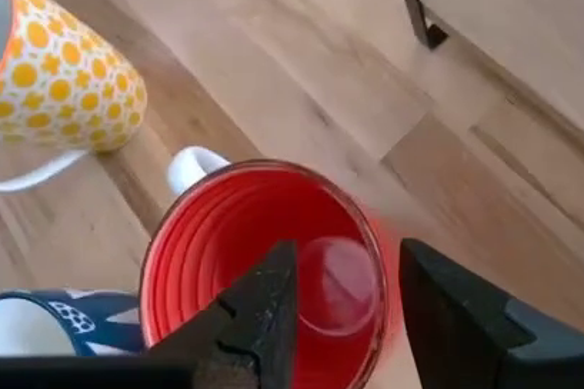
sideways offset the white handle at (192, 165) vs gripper 6 cm left
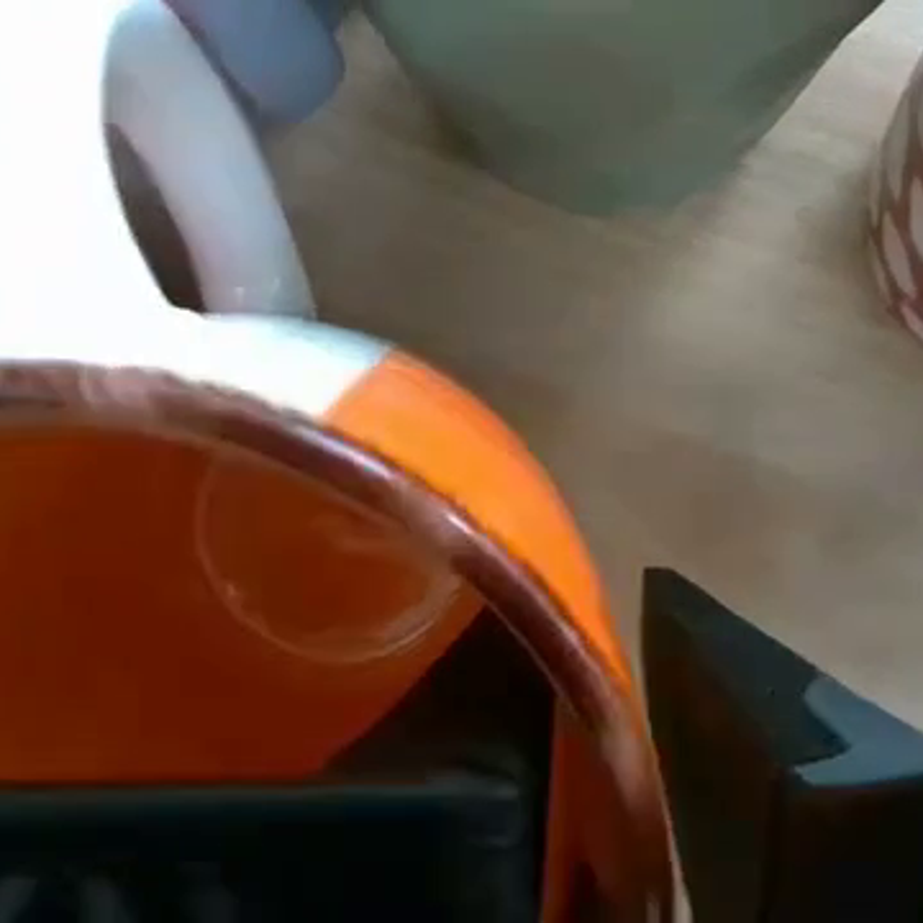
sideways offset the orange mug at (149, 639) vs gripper 7 cm left
